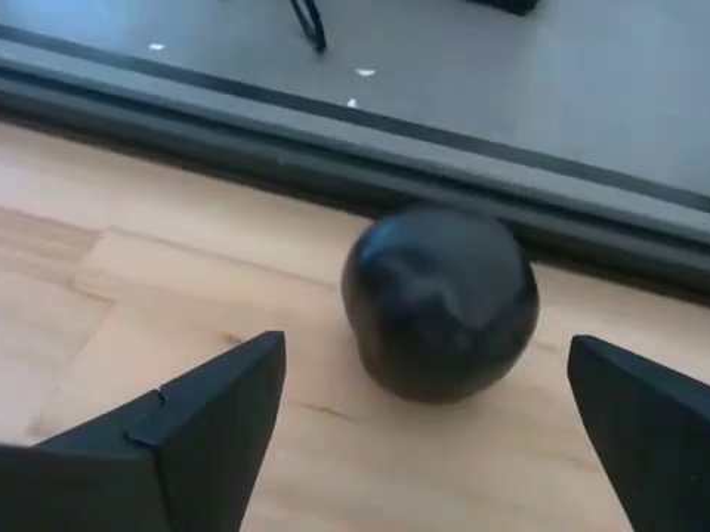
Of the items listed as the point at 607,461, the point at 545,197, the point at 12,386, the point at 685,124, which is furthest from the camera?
the point at 685,124

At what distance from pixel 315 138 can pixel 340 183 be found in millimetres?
24

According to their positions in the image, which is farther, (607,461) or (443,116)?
(443,116)

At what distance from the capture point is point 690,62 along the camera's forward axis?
5.743ft

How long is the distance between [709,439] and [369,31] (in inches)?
70.88

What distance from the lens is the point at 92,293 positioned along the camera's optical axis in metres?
0.17

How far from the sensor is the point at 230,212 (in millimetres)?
194

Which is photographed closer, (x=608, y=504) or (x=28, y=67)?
(x=608, y=504)

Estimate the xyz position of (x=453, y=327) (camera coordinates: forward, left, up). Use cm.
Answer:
(11.9, -2.5, -1.5)

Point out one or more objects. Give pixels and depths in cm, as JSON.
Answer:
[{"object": "black ball", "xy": [441, 302], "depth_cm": 12.0}]

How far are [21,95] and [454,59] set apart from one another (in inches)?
65.55

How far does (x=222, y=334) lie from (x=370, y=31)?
171.4cm

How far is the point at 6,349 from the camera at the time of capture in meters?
0.16

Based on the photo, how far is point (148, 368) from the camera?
0.16 metres

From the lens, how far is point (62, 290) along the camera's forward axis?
174mm

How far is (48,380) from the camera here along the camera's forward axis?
15.5cm

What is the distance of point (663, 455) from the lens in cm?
7.1

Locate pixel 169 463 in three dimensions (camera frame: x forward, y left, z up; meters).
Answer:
(0.063, 0.024, -0.025)
